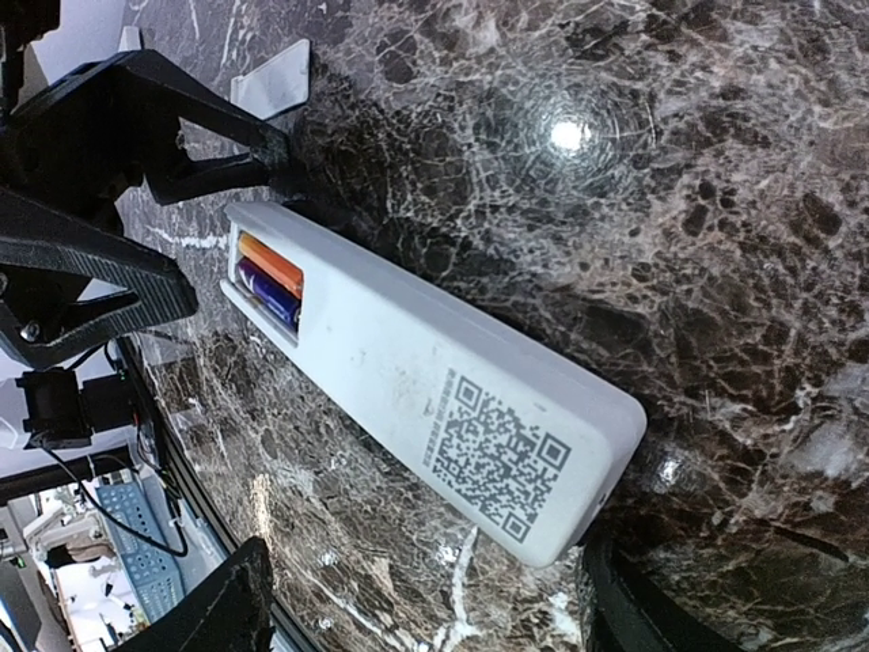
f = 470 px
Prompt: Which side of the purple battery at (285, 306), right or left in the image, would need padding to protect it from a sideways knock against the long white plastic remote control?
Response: Right

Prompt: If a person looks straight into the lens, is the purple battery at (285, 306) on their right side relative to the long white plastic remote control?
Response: Yes

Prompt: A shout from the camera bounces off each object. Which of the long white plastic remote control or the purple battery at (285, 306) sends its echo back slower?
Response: The purple battery

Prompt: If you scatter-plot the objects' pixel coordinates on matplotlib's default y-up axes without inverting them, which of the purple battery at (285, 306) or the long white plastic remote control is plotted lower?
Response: The purple battery

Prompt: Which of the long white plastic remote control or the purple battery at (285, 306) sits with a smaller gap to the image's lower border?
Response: The long white plastic remote control

